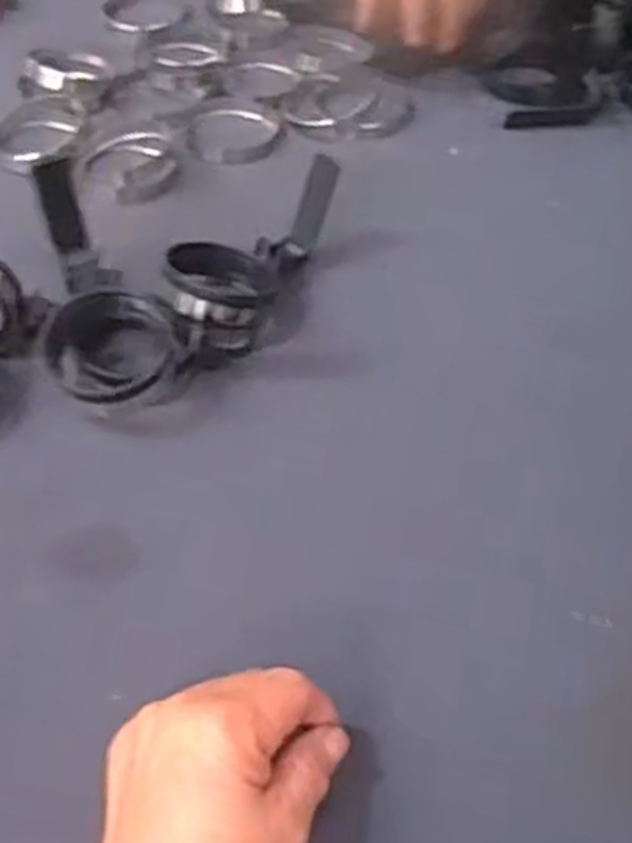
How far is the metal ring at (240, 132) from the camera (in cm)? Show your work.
Opposite edges: (186, 135), (283, 133)
Physical span ≈ 7.3 cm
Span in pixels = √((283 − 186)² + (135 − 133)²) = 97 px
Focal length ≈ 1040 px
Depth = focal length × physical span / span in pixels = 1040 × 7.3 / 97 = 78.3 cm
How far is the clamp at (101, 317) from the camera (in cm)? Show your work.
Opposite edges: (32, 165), (181, 387)
Physical span ≈ 14.5 cm
Span in pixels = √((181 − 32)² + (387 − 165)²) = 267 px
Depth = focal length × physical span / span in pixels = 1040 × 14.5 / 267 = 56.5 cm
